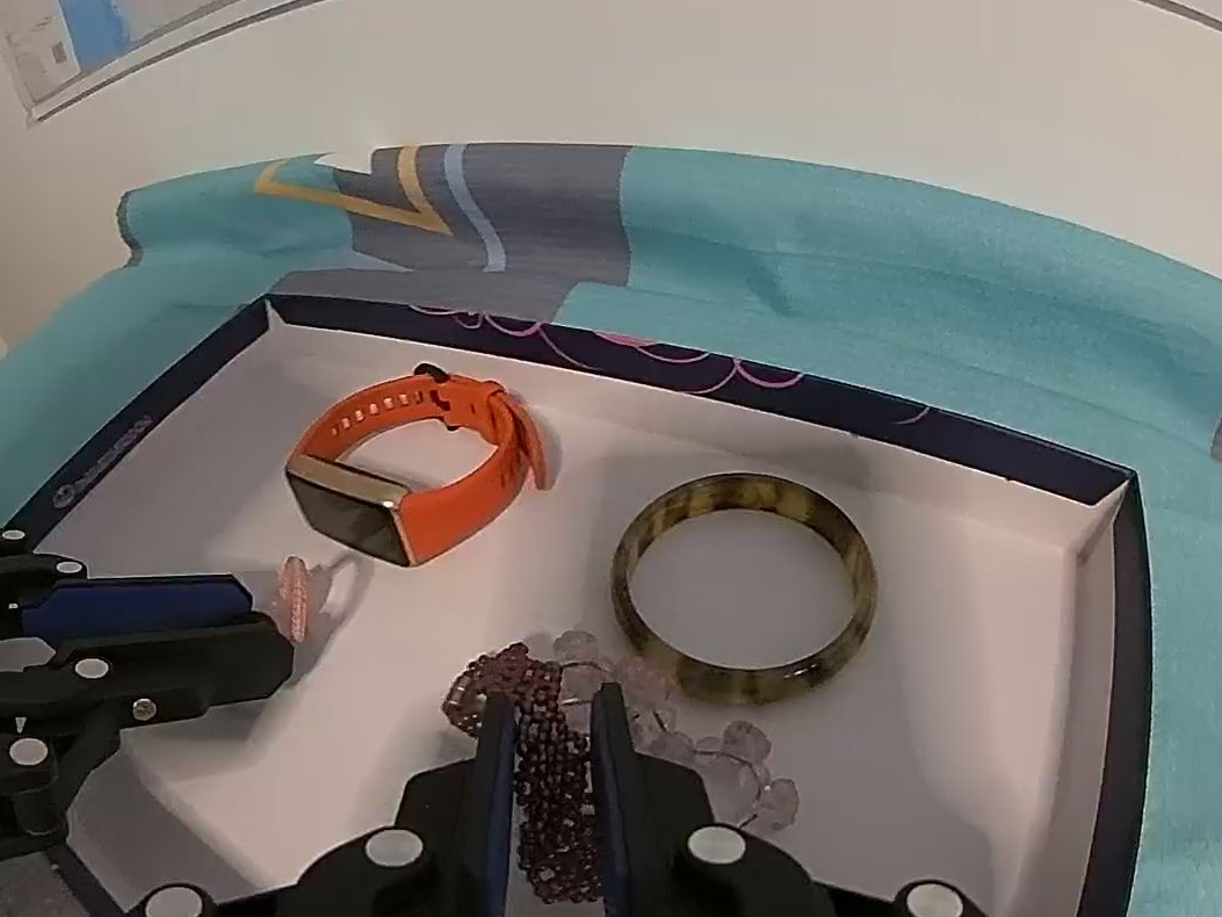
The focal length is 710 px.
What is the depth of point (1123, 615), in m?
0.11
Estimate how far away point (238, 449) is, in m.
0.23
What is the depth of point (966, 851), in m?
0.11
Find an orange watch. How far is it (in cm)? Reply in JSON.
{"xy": [397, 522], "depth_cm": 17.0}
